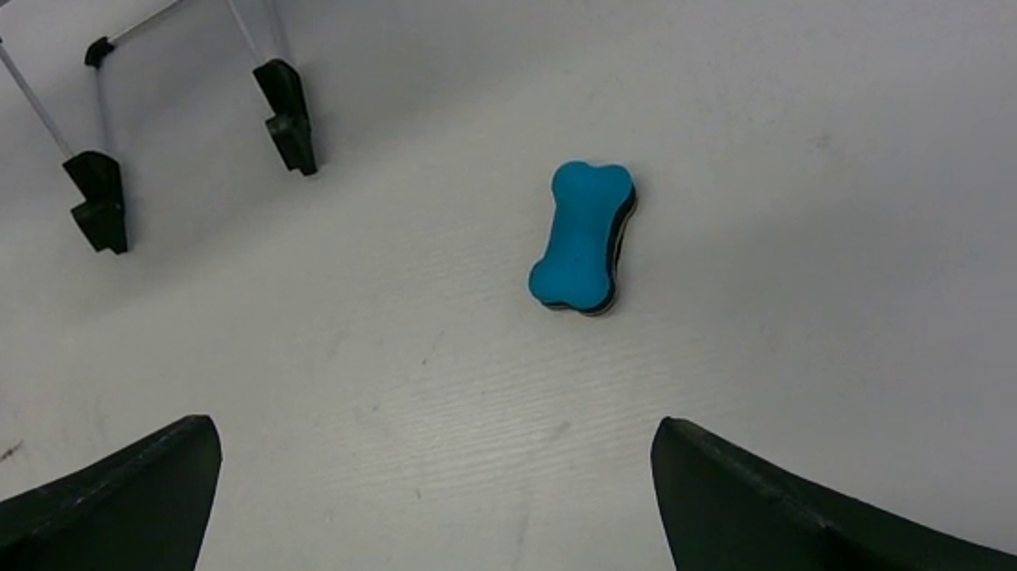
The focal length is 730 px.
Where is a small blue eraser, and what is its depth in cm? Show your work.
Position in the image: (596, 199)
Edges: (568, 307), (599, 165)
Size in pixels = √((599 − 568)² + (307 − 165)²) = 145 px
True size ≈ 7.0 cm
Depth = focal length × true size / size in pixels = 730 × 7.0 / 145 = 35.2 cm
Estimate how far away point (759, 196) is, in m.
0.335
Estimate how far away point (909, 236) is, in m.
0.308
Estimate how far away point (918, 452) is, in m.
0.292
